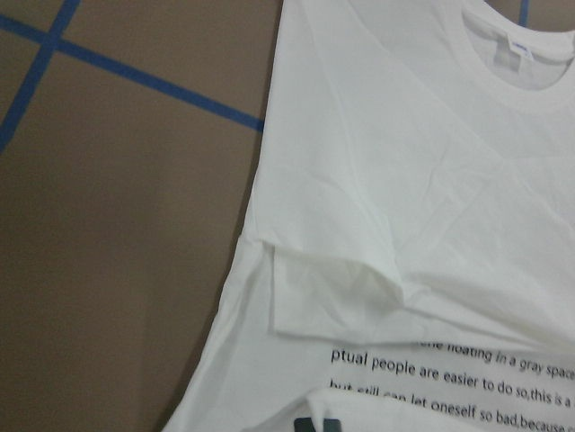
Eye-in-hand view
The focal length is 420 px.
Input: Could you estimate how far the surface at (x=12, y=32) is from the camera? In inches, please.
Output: around 11.6 inches
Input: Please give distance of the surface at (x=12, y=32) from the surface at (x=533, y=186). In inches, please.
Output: around 17.5 inches
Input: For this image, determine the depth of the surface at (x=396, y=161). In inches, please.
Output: around 13.7 inches
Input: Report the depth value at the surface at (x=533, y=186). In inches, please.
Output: around 15.1 inches
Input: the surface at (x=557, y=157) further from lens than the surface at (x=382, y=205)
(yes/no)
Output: yes
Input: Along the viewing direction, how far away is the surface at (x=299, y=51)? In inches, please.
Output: around 13.9 inches
